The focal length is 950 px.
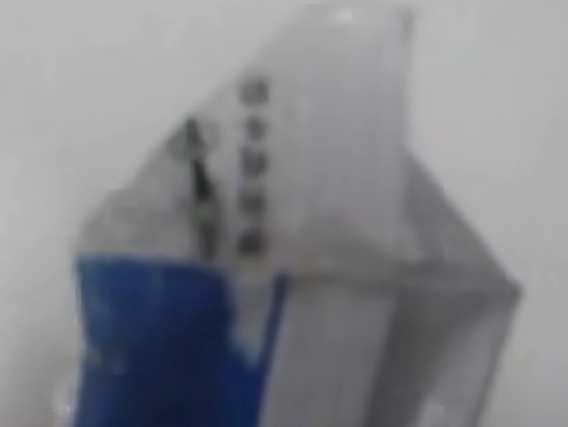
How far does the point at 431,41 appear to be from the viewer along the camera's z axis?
0.16m

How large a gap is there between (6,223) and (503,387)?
86 mm

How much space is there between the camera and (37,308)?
14.9 cm

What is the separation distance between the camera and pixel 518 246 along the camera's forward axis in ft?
0.53

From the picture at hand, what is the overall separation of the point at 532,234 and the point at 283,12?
56 millimetres

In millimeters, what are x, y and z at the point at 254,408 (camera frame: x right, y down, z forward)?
(-2, 15, 71)

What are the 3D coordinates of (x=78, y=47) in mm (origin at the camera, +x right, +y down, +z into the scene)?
(-33, -27, 151)

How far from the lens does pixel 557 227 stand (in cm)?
16.4

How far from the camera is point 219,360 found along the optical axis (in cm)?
7.0

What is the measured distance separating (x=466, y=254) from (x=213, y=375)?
9.8 cm

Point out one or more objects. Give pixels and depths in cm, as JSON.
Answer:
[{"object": "milk", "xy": [255, 379], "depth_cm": 7.0}]

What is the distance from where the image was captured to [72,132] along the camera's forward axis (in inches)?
5.92

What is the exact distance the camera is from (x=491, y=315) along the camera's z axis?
0.528 feet

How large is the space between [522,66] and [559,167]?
0.02m

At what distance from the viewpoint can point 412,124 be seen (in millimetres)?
160
